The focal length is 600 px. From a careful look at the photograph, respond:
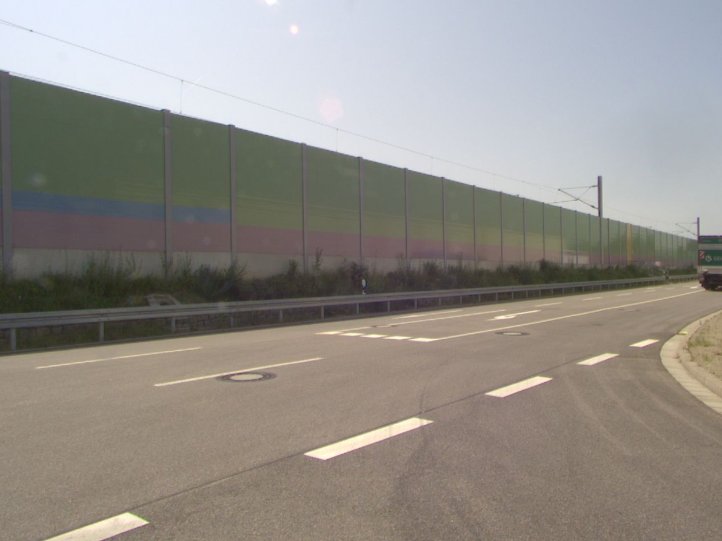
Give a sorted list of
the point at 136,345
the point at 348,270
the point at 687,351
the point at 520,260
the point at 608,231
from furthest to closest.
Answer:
the point at 608,231 → the point at 520,260 → the point at 348,270 → the point at 136,345 → the point at 687,351

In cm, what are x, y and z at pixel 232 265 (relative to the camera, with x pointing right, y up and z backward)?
(-469, 19, -2242)

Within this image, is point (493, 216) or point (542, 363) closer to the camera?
point (542, 363)

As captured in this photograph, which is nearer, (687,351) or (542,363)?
(542,363)

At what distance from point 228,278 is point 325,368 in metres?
12.7

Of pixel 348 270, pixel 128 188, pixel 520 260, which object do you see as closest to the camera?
pixel 128 188

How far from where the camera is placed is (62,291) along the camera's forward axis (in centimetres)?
1716

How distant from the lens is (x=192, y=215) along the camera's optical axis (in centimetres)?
2125

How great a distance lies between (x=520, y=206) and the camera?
4237 cm

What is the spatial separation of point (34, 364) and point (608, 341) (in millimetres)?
11106

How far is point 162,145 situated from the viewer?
67.0 feet

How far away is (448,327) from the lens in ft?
52.7

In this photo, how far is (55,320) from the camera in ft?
47.7

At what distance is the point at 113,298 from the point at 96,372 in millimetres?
9356

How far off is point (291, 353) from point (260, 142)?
1439 centimetres

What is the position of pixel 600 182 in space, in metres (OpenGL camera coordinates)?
(23.62, 8.39, -57.06)

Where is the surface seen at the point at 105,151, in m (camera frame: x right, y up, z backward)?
(-7.80, 3.53, -18.91)

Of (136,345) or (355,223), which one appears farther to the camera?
(355,223)

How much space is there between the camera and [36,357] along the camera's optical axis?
38.0ft

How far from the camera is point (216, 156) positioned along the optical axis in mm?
22065

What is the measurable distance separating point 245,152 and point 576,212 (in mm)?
36821

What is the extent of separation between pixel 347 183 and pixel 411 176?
17.2 ft

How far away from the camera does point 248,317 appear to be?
2127cm
